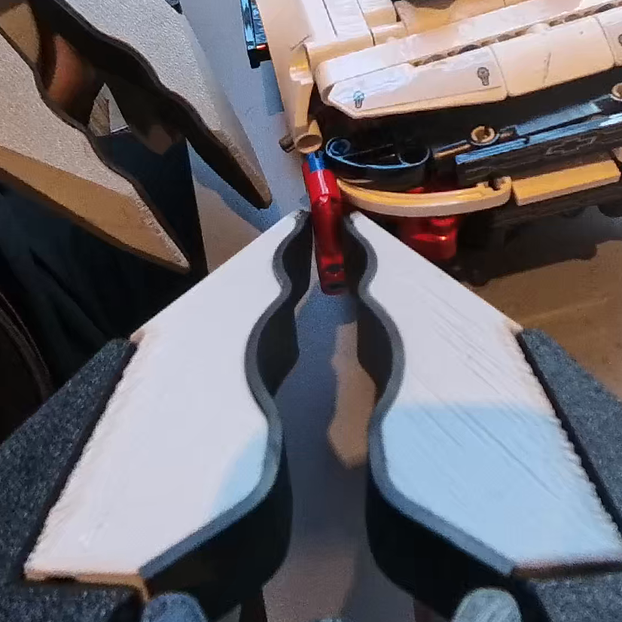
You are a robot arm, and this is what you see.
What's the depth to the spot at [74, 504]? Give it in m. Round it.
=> 0.07
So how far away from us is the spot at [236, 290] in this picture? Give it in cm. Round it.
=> 11
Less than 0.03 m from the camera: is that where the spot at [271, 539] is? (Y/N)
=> N
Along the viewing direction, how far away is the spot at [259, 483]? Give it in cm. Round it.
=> 7
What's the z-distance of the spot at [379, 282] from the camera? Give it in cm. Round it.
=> 11
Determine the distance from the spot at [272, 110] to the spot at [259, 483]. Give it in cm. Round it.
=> 19
